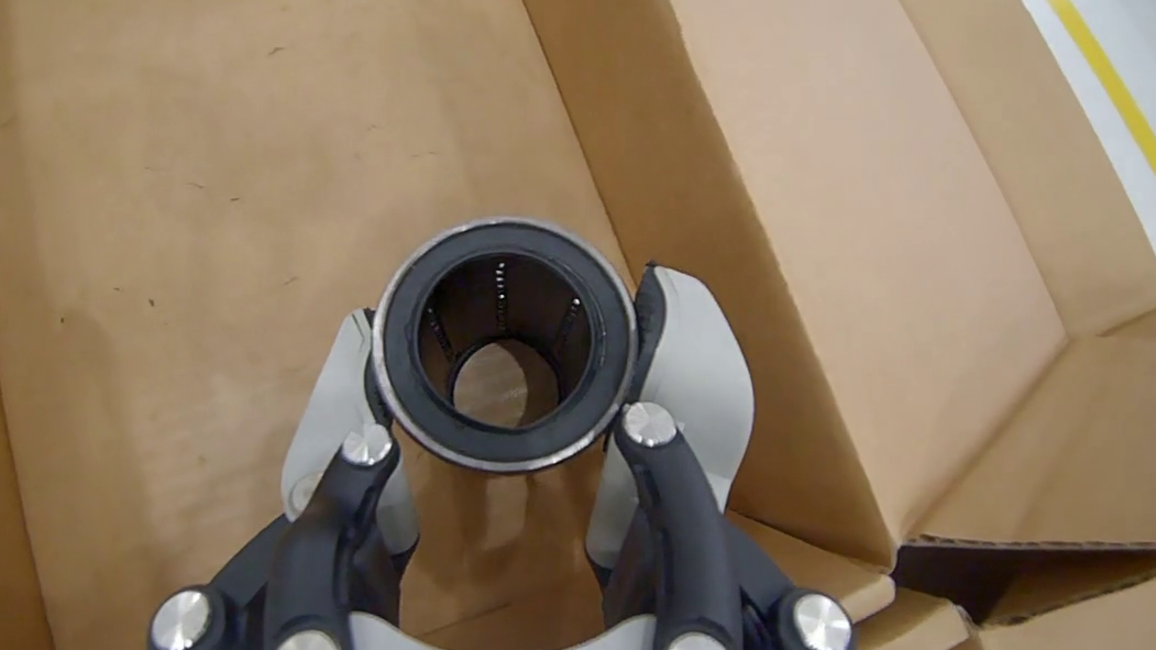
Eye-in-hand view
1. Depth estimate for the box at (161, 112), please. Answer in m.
0.175 m
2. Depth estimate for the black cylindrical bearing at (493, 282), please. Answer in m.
0.122 m
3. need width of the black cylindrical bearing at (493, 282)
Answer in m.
0.052 m
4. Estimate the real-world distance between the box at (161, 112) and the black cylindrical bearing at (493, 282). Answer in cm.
14.2 cm
